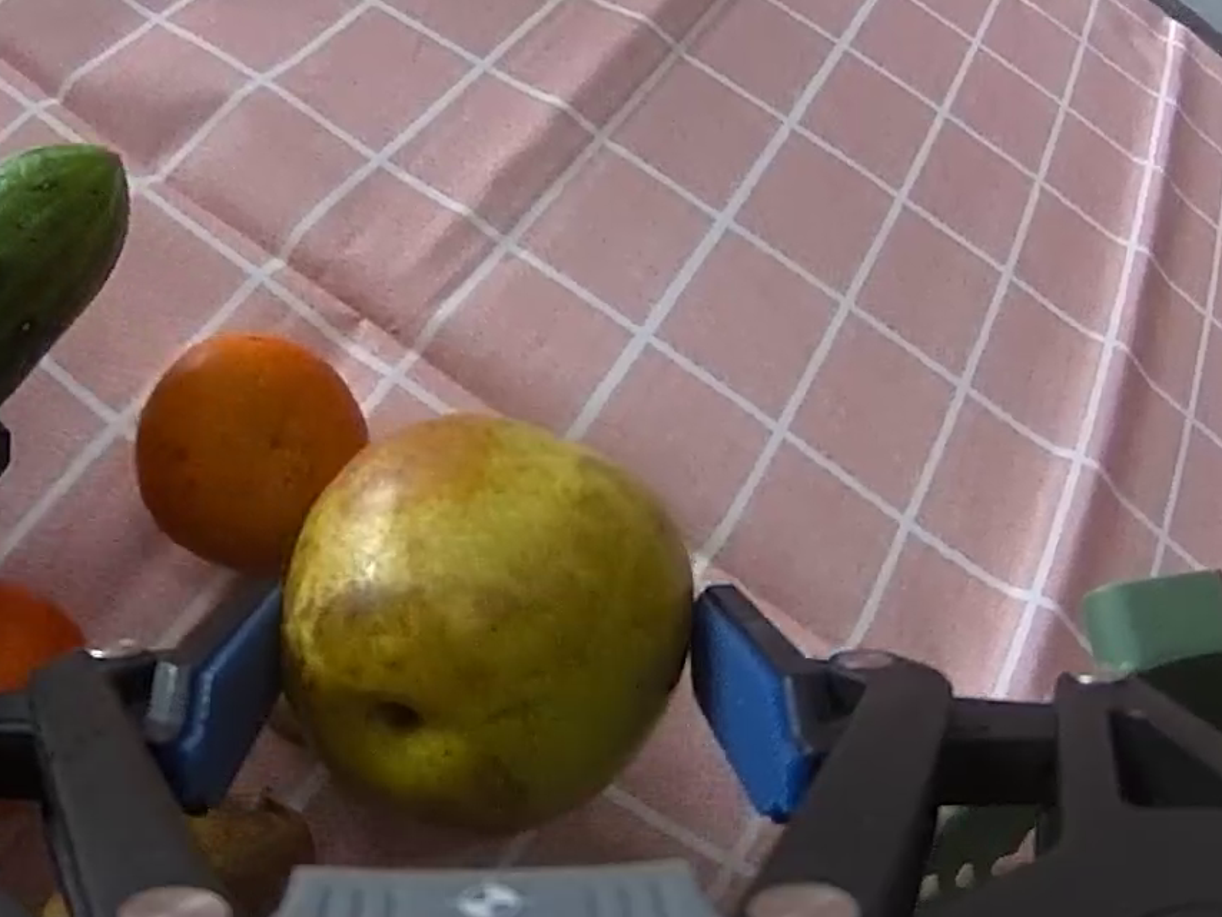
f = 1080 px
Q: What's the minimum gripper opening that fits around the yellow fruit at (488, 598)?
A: About 47 mm across.
